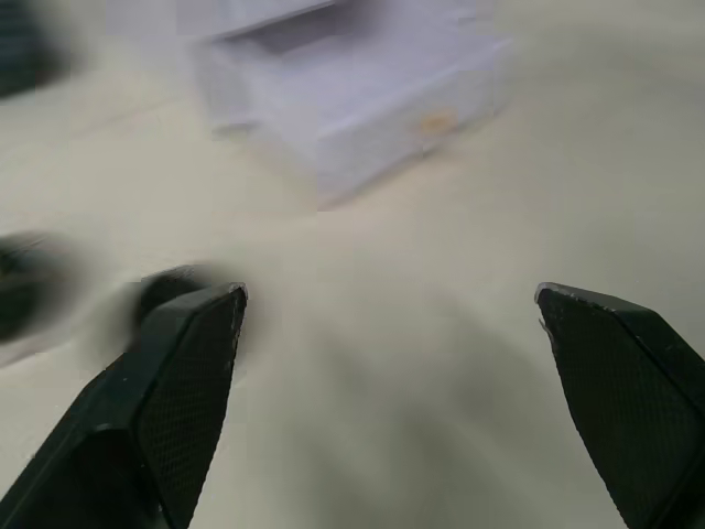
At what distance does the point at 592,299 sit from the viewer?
84 mm

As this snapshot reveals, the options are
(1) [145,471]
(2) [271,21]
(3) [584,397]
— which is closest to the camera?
(1) [145,471]

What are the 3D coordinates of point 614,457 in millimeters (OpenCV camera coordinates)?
(44, 33, 72)

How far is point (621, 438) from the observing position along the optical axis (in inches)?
2.77

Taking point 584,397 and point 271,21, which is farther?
point 271,21

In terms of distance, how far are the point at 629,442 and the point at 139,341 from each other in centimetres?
8.0

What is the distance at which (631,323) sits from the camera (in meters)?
0.07

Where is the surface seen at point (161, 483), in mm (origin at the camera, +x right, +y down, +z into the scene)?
(-27, 31, 61)

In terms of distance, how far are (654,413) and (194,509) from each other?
0.241 ft

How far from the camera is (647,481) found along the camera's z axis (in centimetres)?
6.5

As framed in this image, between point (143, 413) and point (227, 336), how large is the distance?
0.105 feet

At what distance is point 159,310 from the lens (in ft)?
0.25

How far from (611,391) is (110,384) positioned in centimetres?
7.9

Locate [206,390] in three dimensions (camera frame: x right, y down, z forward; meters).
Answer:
(-0.025, 0.023, 0.076)

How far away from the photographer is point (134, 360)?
64 mm

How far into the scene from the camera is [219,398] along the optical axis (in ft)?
0.27

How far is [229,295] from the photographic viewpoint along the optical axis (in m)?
0.09

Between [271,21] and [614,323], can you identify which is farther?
[271,21]

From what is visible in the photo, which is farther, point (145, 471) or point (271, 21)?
point (271, 21)

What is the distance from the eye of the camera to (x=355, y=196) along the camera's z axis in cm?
28.0

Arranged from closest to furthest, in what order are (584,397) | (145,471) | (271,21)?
(145,471), (584,397), (271,21)

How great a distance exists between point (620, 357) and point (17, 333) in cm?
25.3
